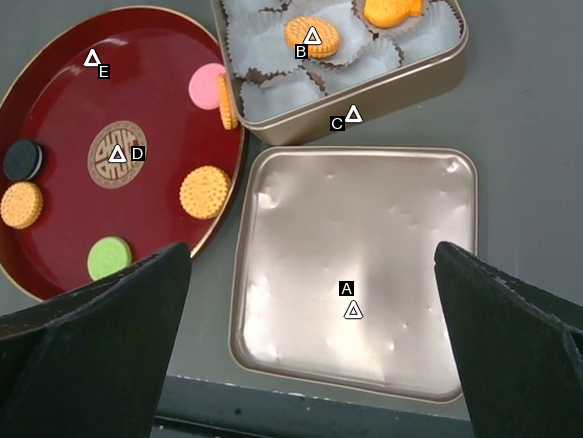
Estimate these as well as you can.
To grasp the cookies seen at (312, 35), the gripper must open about 47 mm.
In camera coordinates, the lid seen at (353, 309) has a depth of 323 mm.
